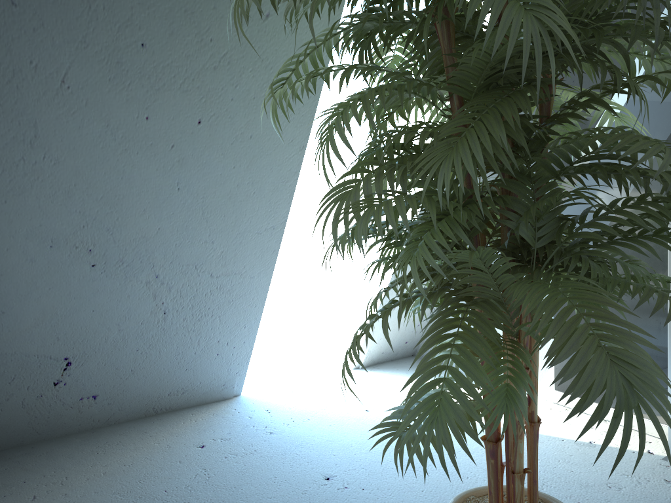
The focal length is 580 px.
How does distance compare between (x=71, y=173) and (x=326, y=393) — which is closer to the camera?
(x=71, y=173)

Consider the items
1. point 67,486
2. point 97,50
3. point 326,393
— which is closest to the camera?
point 97,50

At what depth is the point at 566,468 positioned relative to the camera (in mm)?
2006

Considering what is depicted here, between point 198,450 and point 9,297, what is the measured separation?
0.92 metres

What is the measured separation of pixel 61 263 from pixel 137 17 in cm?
87

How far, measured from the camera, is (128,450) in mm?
2348

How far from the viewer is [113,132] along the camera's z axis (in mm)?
1728

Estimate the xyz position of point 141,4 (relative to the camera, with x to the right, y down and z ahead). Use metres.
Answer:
(-0.51, -0.65, 1.53)

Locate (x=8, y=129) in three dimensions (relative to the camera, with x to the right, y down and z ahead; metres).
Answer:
(-0.89, -0.33, 1.59)

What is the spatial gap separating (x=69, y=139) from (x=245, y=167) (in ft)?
1.89

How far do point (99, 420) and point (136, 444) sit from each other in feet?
0.93

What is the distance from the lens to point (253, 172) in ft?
6.76

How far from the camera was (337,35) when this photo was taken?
124 centimetres

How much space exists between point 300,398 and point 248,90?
5.23ft

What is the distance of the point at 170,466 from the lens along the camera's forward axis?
2.18 m

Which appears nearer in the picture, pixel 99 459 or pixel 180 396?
pixel 99 459

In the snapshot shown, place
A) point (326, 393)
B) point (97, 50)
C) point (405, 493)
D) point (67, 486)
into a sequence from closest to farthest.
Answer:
point (97, 50) → point (405, 493) → point (67, 486) → point (326, 393)

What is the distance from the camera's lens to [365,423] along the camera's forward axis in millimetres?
2495

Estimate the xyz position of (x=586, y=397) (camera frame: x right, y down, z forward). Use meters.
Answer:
(0.34, 0.19, 0.78)

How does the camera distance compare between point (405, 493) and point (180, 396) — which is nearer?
point (405, 493)

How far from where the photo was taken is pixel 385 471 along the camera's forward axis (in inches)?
80.9

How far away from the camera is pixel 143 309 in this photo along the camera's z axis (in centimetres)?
225

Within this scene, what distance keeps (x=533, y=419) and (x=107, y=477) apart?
160cm
